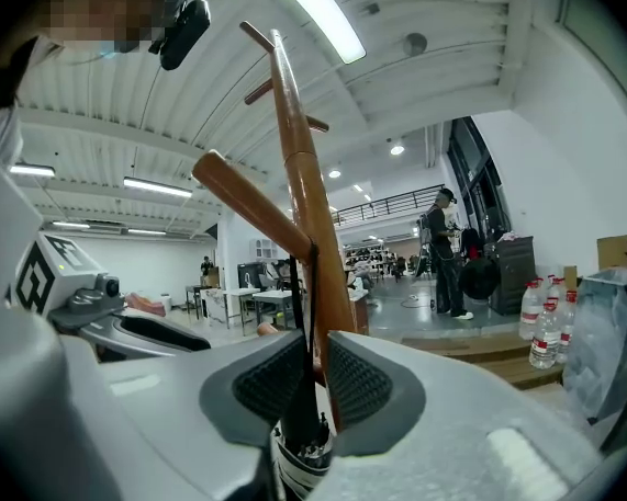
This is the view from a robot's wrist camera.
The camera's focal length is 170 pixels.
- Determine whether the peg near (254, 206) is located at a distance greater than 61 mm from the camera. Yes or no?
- yes
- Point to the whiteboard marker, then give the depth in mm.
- whiteboard marker not found
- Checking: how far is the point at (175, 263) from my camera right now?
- ~4249 mm
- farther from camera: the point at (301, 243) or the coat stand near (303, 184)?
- the coat stand near (303, 184)
